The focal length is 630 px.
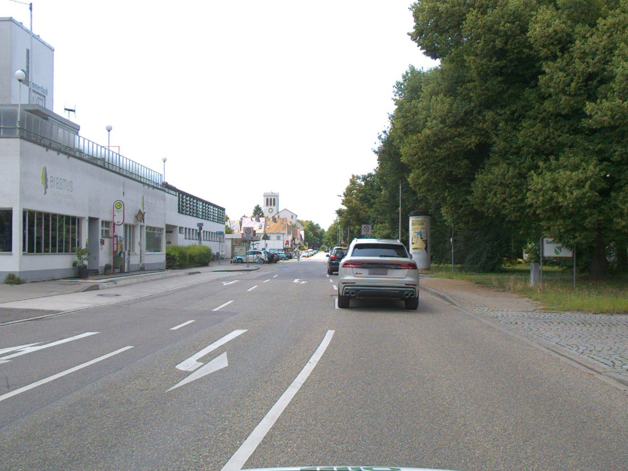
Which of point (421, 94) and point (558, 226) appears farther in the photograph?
point (421, 94)

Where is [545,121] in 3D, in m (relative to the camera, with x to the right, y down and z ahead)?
(7.92, -3.72, 21.58)

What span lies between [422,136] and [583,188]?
21.4ft

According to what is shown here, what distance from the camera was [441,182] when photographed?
84.6 feet

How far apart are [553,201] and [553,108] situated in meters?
2.96

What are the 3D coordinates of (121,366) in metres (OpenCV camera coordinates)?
(-2.39, 1.55, 7.90)

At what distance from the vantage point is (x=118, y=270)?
32.9 metres

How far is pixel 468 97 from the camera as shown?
77.1 feet

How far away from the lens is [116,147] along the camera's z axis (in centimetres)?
3376

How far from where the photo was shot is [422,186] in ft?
83.5

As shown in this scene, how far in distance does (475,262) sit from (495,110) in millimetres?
18437

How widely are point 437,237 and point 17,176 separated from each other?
3469cm

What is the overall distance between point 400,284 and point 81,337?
22.9 ft

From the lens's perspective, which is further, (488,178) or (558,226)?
(488,178)

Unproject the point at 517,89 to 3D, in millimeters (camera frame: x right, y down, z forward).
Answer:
(7348, -5012, 22771)

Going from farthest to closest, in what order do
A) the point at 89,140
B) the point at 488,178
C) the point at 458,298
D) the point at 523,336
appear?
the point at 89,140
the point at 488,178
the point at 458,298
the point at 523,336

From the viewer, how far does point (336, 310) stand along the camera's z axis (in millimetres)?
14789

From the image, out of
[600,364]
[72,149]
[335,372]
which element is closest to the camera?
[335,372]

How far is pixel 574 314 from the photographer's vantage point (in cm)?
1477

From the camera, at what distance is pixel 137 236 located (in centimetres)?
3642

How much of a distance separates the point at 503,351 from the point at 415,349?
130 centimetres

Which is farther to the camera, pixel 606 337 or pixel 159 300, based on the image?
pixel 159 300

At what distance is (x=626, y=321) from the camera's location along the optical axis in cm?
1345
